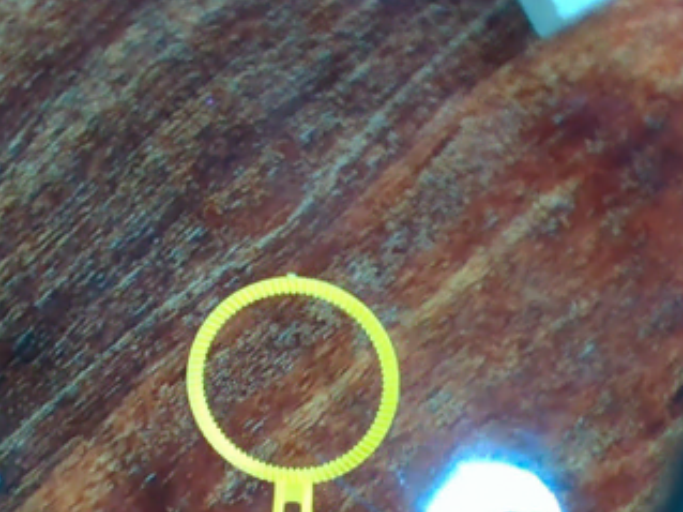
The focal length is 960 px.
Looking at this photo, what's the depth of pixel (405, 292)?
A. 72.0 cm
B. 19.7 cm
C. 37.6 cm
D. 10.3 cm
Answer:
C.
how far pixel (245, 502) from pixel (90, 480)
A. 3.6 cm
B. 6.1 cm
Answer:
B.
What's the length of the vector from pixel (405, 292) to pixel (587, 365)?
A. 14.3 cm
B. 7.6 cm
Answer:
B.
